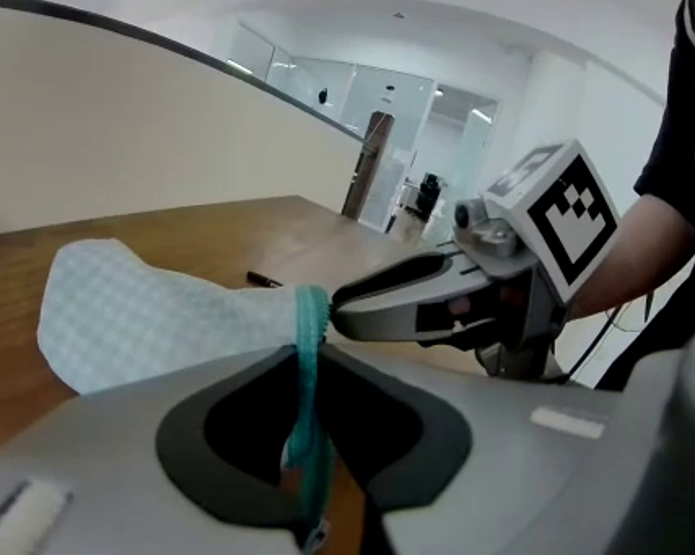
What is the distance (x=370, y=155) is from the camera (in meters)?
1.65

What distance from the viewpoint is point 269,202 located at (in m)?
0.57

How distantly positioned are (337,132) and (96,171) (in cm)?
78.7

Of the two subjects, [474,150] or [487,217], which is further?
[474,150]

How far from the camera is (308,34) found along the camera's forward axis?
2862 mm

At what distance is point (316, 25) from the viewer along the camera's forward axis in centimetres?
269.3

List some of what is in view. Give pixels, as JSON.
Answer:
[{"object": "pencil pouch", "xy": [127, 318]}, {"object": "cream partition", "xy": [39, 126]}]

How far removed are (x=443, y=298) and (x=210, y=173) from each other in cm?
44.9

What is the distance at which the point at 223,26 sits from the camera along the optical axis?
6.578ft

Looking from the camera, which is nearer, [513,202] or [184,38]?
[513,202]

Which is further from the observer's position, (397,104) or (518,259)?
(397,104)

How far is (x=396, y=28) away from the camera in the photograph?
8.155 ft

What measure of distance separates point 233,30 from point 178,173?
153.39 inches

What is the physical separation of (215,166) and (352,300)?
40.2 centimetres

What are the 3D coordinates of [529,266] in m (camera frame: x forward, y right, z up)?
(0.123, 0.100, 0.003)

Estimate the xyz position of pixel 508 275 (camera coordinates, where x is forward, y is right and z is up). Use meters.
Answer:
(0.128, 0.089, -0.002)

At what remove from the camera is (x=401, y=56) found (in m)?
2.76

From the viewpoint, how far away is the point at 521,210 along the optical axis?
0.11 meters
